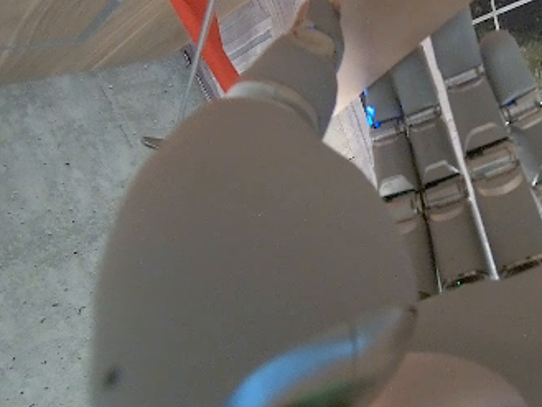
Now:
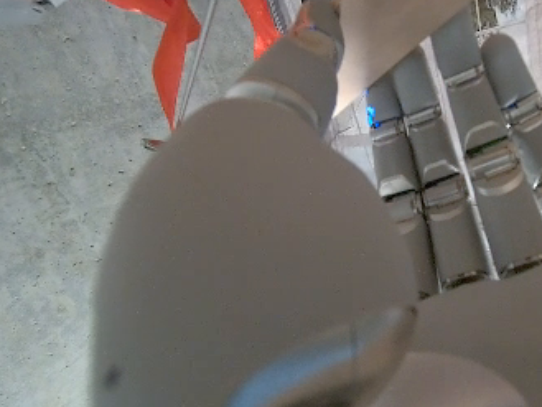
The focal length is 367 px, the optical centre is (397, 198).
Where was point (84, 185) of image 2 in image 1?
[12, 328]
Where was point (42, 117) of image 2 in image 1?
out of view
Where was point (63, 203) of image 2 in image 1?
out of view
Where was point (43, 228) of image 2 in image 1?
out of view
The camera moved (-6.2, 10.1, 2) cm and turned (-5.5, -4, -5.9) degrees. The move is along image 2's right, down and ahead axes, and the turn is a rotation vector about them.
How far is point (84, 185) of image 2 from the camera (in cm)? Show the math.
Match in image 1: (12, 328)
Lens distortion: small, but non-square pixels can throw off triangulation
Depth by eye ~ 70.3 cm
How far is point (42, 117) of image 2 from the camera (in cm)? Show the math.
Match in image 1: out of view, so can't triangulate
Depth by eye ~ 65.3 cm
